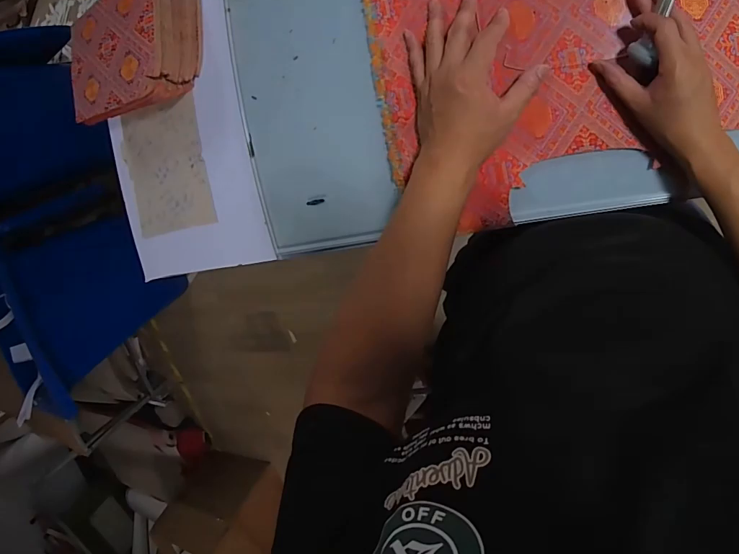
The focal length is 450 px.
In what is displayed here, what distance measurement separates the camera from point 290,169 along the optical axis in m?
0.52

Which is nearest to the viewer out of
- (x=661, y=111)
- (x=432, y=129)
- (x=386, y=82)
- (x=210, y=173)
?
(x=661, y=111)

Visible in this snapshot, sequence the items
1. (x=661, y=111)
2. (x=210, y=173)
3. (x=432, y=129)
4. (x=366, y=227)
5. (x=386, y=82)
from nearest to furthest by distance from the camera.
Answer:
(x=661, y=111) → (x=432, y=129) → (x=386, y=82) → (x=366, y=227) → (x=210, y=173)

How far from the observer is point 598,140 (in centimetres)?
38.0

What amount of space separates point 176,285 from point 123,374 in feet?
2.49

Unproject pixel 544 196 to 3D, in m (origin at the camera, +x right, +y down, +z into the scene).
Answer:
(0.176, -0.082, 0.419)

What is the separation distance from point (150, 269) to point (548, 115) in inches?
26.21

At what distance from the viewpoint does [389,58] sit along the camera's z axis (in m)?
0.42

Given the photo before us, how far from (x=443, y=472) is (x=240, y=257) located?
1.529 ft

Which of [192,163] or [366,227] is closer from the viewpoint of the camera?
[366,227]

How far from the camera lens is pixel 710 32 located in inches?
11.43

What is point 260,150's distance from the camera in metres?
0.53

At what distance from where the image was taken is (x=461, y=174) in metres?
0.39

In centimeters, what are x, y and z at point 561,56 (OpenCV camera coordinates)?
(17.8, -21.5, 36.2)

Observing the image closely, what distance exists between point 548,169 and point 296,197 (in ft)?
0.97

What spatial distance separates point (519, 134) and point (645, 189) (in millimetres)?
146

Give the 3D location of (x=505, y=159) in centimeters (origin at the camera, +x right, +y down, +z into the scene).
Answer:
(13.6, -11.9, 42.2)

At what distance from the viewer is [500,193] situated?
433mm

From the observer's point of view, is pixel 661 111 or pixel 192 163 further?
pixel 192 163

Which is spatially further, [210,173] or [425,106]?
[210,173]

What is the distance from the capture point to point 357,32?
1.411ft

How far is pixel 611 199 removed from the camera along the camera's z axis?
0.40m

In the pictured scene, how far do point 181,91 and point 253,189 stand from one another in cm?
17.9
